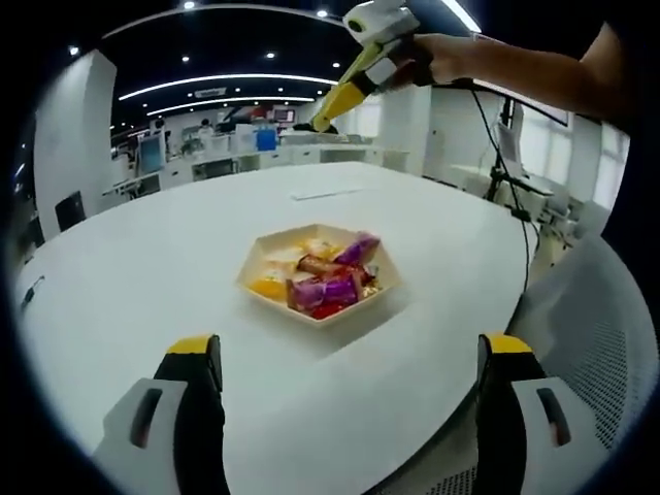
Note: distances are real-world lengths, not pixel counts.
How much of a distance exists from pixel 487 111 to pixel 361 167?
14.366 feet

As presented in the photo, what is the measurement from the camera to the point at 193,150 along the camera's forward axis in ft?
12.66

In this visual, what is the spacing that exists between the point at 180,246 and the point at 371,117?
592.9 cm

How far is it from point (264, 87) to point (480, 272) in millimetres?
7081

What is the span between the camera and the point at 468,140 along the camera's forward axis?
384.7 centimetres

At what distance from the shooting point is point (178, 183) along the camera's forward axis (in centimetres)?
169.7

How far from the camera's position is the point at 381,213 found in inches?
21.78

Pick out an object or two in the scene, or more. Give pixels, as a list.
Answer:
- white table [155,269]

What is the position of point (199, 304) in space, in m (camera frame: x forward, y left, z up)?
(0.232, 0.189, -0.077)

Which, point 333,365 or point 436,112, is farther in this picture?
point 436,112

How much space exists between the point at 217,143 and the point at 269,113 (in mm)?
4982

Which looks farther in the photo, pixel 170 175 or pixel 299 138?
pixel 299 138

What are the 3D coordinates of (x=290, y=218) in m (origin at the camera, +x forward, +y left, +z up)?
(0.494, 0.124, 0.065)

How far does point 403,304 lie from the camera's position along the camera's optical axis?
26.8cm

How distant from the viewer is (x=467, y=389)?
15.6cm

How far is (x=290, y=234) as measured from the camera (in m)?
0.36

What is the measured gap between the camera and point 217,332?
0.661 ft

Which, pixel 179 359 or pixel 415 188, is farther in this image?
pixel 415 188
